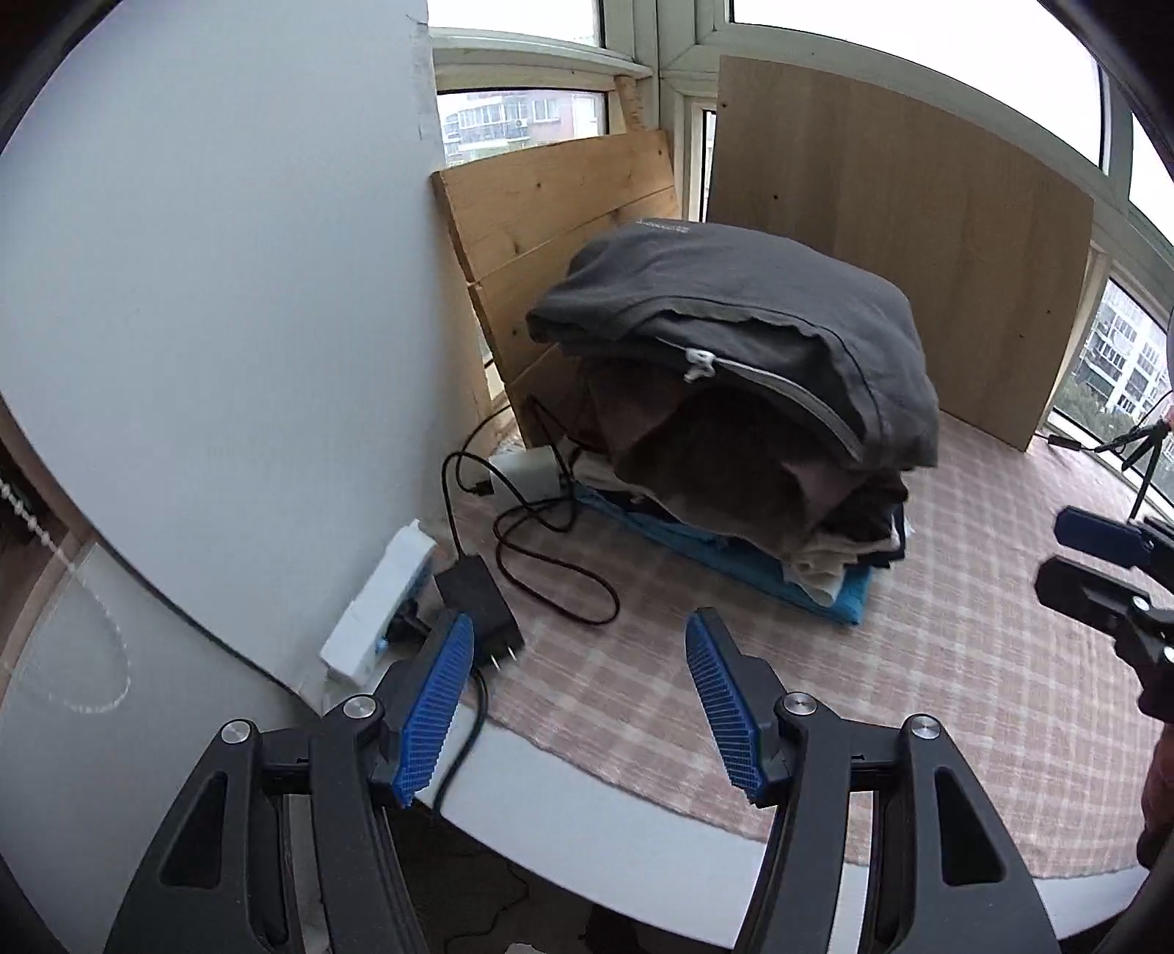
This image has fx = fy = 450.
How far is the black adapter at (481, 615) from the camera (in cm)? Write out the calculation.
True size: about 7.2 cm
Edge pixels: (455, 562), (503, 659)
Apparent size = sqrt((503 - 455)^2 + (659 - 562)^2) = 108 px
Distance = focal length * true size / apparent size = 450 * 7.2 / 108 = 30.0 cm
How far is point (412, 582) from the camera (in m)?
0.28
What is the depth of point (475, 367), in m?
0.35
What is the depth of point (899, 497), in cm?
23.5
